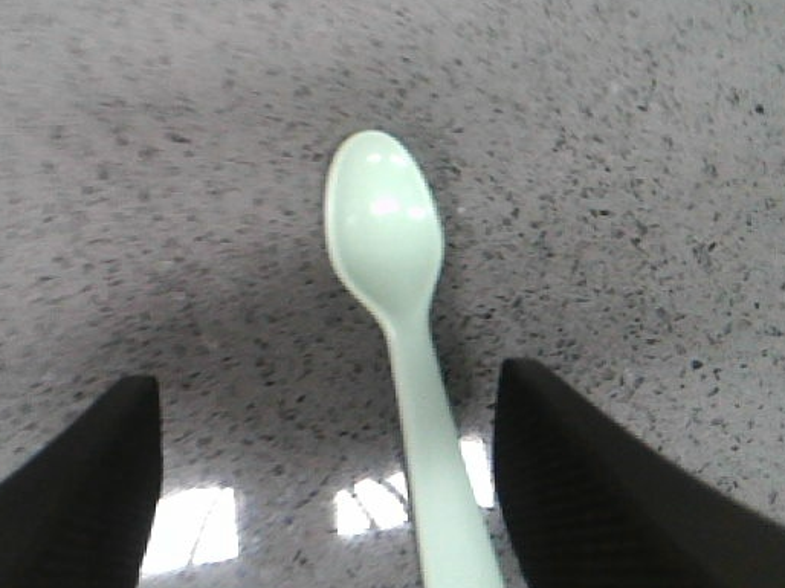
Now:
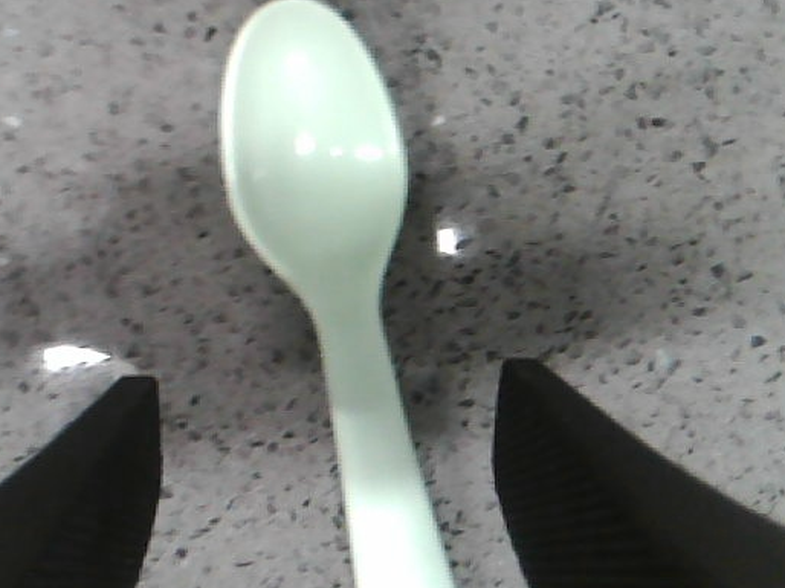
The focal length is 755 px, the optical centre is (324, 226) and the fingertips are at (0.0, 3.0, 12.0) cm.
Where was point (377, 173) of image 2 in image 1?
[424, 234]
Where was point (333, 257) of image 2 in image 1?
[396, 287]
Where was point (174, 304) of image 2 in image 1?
[289, 329]
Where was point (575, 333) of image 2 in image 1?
[565, 356]
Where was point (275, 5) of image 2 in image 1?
[359, 135]
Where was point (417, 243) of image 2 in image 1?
[451, 290]
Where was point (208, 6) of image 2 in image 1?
[316, 141]
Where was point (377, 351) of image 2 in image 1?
[427, 352]
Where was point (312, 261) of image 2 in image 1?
[382, 291]
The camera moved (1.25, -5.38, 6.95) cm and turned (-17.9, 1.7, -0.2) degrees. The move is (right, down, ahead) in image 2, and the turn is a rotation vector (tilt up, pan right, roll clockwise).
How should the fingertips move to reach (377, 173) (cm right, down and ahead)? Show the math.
Match in image 1: (424, 234)
Lens distortion: small
Without the rotation = (424, 234) rotated by (17.9, -1.7, 0.2) degrees = (406, -8)
Parallax in y = -8 − 173 = -181 px
Pixels from centre = -8 − 226 = -234 px
Depth = (focal length × move down − pixels from centre × move ahead) / parallax = (755 × (-5.38) − (-234) × 6.95) / (-181) = (-4061.9 − (-1626.3)) / (-181) = -2435.6 / (-181) = 13.5 cm
Right of the camera = (x − centre x) × depth / focal length = (377 − 324) × 13.5 / 755 = 0.9 cm
Down from the camera = (y − centre y) × depth / focal length = (173 − 226) × 13.5 / 755 = -0.9 cm
Offset = (right, down, depth) − fingertips = (0.9, -0.9, 13.5) − (0.0, 3.0, 12.0) = (0.9, -3.9, 1.5) cm
Would closing now pinch that exact spot? no
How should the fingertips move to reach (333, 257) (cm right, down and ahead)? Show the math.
Match in image 1: (396, 287)
Lens distortion: small
Without the rotation = (396, 287) rotated by (17.9, -1.7, 0.2) degrees = (375, 48)
Parallax in y = 48 − 257 = -209 px
Pixels from centre = 48 − 226 = -178 px
Depth = (focal length × move down − pixels from centre × move ahead) / parallax = (755 × (-5.38) − (-178) × 6.95) / (-209) = (-4061.9 − (-1237.1)) / (-209) = -2824.8 / (-209) = 13.5 cm
Right of the camera = (x − centre x) × depth / focal length = (333 − 324) × 13.5 / 755 = 0.2 cm
Down from the camera = (y − centre y) × depth / focal length = (257 − 226) × 13.5 / 755 = 0.6 cm
Offset = (right, down, depth) − fingertips = (0.2, 0.6, 13.5) − (0.0, 3.0, 12.0) = (0.2, -2.4, 1.5) cm
Would closing now pinch that exact spot? no
